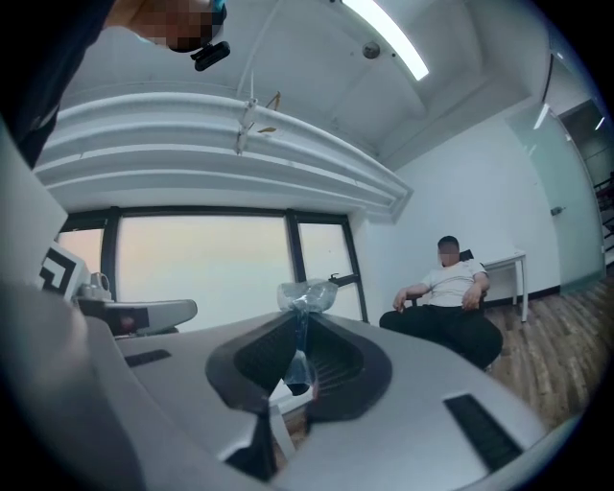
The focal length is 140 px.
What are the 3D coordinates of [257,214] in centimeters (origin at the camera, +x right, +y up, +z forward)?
(-46.5, 27.8, 135.7)

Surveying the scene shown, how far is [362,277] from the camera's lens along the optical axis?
182.9cm

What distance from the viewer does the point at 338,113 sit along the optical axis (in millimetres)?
1744

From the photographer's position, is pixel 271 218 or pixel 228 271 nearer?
pixel 228 271

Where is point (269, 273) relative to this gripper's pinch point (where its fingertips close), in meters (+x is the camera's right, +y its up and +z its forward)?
(-0.330, -0.234, 1.199)

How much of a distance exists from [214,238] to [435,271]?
6.629 feet

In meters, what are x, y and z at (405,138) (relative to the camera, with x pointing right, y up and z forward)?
(1.771, 1.852, 1.932)

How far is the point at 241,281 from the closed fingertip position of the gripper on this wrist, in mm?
1210

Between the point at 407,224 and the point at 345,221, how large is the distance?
112.7 centimetres

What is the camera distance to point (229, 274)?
111.6 cm

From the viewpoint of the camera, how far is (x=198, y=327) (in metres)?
0.873

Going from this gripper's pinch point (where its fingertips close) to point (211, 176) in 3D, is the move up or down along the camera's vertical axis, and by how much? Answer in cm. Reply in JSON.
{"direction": "up", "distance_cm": 54.5}

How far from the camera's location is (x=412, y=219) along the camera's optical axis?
202.8cm

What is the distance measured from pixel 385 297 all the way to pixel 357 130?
8.874 feet

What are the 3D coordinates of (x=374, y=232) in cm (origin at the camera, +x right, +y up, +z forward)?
(94.1, 14.0, 185.8)

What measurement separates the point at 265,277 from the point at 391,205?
238.9 centimetres

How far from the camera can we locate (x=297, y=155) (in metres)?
1.033

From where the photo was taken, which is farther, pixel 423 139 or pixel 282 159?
pixel 423 139

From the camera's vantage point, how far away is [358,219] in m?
1.858

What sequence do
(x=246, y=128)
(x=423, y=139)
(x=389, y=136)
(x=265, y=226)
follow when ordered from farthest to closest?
(x=389, y=136) → (x=423, y=139) → (x=265, y=226) → (x=246, y=128)

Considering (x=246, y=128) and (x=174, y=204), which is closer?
(x=246, y=128)

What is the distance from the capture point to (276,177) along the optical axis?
122.8cm

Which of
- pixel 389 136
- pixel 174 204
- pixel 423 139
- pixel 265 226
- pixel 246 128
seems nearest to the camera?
pixel 246 128

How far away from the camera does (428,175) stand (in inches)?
67.90

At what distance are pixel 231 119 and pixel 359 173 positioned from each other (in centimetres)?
127.3

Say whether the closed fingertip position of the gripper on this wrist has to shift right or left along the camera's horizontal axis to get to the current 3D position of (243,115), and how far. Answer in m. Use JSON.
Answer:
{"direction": "left", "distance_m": 0.339}

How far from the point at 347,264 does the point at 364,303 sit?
583 millimetres
